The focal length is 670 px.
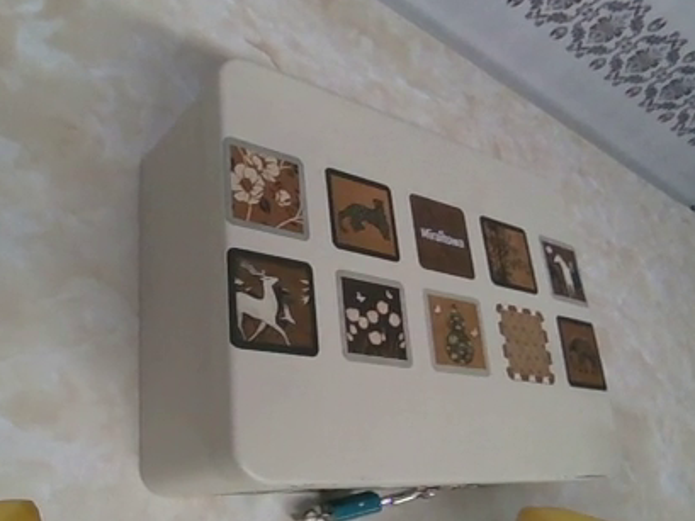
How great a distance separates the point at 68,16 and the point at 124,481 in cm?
23.7

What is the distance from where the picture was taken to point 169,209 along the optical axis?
29.3cm

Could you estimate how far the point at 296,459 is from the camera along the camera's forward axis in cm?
23.2

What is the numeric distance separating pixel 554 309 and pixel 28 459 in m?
0.274

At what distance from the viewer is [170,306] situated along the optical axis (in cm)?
27.5

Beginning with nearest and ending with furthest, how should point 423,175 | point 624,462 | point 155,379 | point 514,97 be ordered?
point 155,379, point 423,175, point 624,462, point 514,97

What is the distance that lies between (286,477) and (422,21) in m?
0.453

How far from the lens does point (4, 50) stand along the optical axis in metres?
0.308

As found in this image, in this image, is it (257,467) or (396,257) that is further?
(396,257)

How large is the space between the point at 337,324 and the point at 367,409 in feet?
0.116

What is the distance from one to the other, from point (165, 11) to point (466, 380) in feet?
0.874

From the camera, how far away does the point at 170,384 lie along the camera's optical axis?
0.263m

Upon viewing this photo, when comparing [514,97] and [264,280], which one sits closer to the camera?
[264,280]

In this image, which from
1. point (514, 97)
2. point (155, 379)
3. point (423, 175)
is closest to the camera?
point (155, 379)

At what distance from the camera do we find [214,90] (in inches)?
10.84

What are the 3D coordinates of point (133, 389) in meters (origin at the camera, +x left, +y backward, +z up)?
(0.096, -0.289, -0.058)

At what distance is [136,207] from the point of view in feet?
1.066

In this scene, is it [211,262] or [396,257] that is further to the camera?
[396,257]

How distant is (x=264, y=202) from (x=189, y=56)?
0.163m

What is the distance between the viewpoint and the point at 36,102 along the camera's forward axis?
0.309m

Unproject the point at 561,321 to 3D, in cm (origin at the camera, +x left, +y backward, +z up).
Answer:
(-11.5, -37.5, -3.4)

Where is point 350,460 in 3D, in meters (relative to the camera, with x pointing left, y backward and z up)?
(-0.001, -0.248, -0.075)

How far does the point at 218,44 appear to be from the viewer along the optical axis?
1.321 ft
